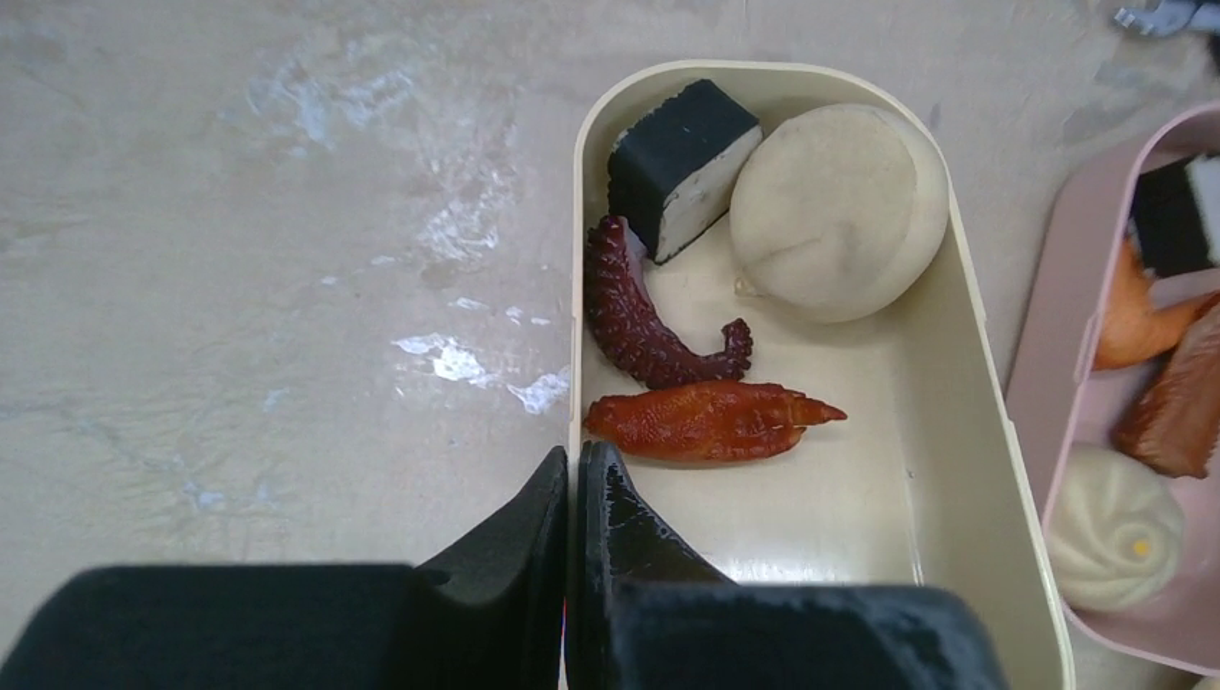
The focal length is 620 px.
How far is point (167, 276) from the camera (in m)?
0.244
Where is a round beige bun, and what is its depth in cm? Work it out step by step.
Position in the image: (840, 193)
Endpoints: (798, 306), (882, 109)
Size in the image = √((882 − 798)² + (306 − 109)²) = 214 px
True size ≈ 5.3 cm
Depth = focal length × true size ÷ size in the image = 620 × 5.3 ÷ 214 = 15.4 cm
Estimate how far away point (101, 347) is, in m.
0.244
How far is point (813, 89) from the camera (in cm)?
16.7
